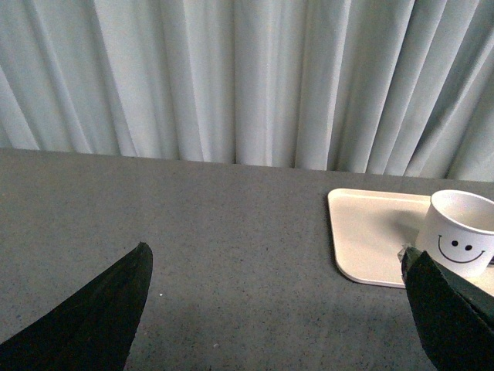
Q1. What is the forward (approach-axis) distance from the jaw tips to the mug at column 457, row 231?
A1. About 8.1 inches, forward only.

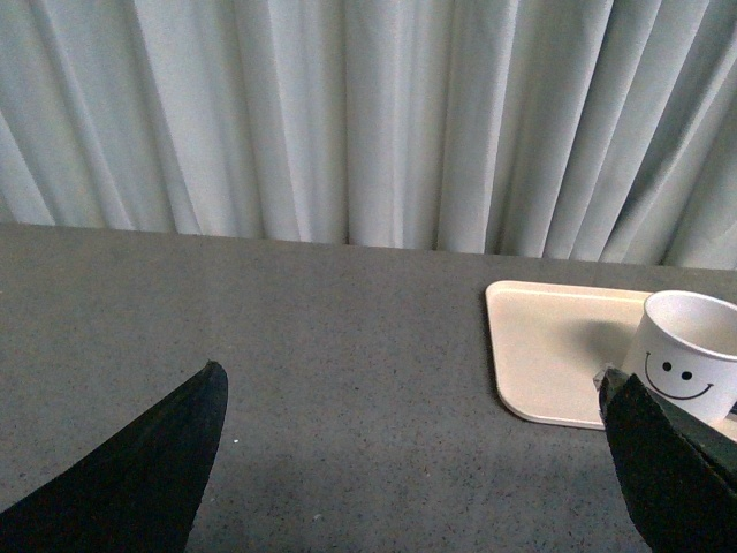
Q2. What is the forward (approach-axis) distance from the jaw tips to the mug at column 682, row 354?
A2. About 8.0 inches, forward only.

